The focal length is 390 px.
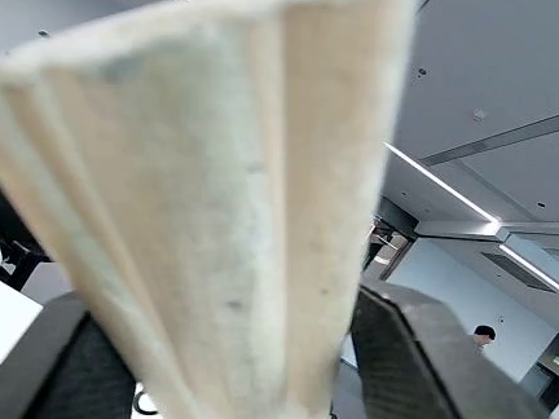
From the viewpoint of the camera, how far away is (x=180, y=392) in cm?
7.2

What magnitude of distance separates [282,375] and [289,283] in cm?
2.3

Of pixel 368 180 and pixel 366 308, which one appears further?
pixel 366 308

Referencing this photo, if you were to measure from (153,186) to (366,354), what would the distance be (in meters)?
0.05

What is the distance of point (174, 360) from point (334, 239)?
3.6 centimetres

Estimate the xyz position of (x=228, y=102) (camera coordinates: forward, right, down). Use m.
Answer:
(0.043, -0.005, -0.011)

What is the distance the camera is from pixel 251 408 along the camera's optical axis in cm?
7.6

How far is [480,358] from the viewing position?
5.9cm

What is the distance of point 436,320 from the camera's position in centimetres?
6.7

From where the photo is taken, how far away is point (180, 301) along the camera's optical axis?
0.190ft

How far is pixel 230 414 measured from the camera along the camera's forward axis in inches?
3.02

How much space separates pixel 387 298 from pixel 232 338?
0.03 meters

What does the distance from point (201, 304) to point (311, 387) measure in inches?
1.36

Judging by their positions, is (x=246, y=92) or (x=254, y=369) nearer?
(x=246, y=92)

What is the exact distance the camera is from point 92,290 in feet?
0.19

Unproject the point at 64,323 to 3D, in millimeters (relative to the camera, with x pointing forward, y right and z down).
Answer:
(61, -36, 19)

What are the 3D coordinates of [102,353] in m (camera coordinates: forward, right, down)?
(0.064, -0.031, 0.025)

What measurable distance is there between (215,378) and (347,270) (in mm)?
32

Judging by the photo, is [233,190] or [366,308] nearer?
[233,190]

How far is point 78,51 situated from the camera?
4.0cm

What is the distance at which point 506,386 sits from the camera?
0.05 metres
